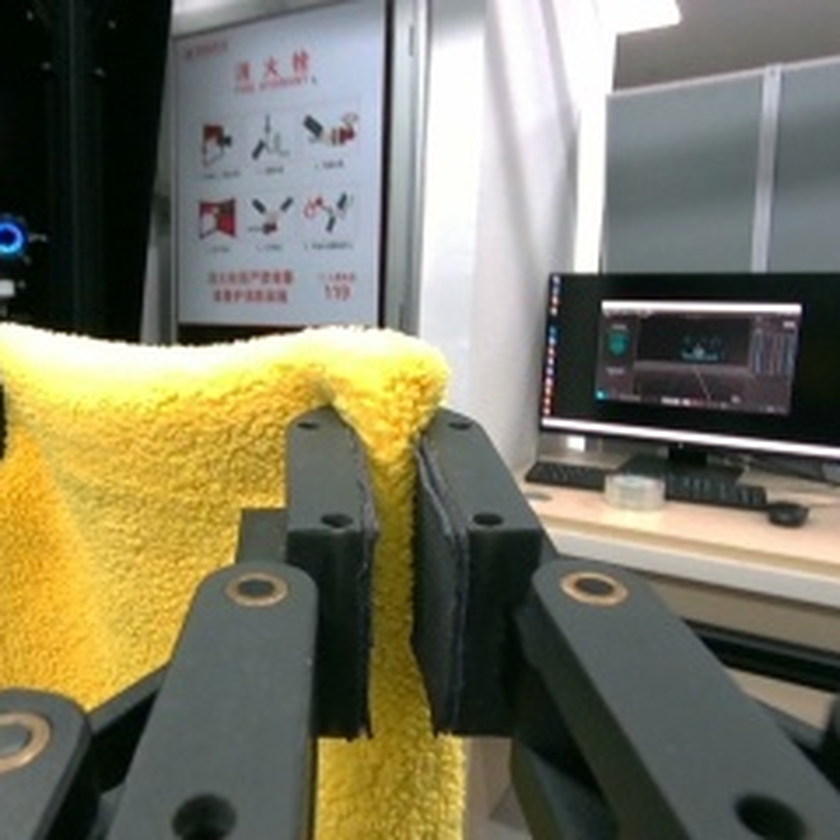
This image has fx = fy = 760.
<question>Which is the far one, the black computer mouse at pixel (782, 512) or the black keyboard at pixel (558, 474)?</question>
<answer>black keyboard</answer>
